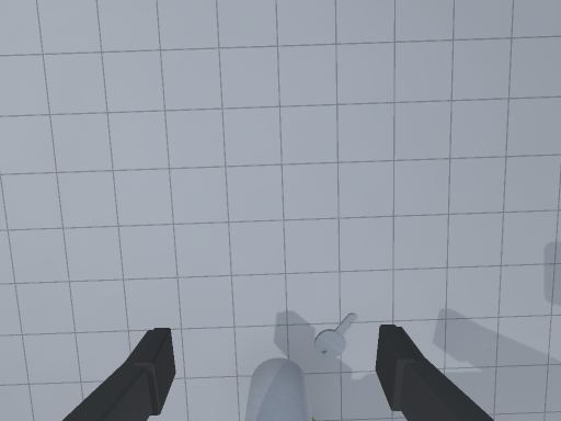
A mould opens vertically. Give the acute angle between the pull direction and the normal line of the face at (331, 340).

around 0°

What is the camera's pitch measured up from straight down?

around 7°

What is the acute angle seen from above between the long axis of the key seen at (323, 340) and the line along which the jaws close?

around 70°

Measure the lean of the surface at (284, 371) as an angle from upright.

around 1°

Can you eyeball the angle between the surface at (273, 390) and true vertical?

around 1°

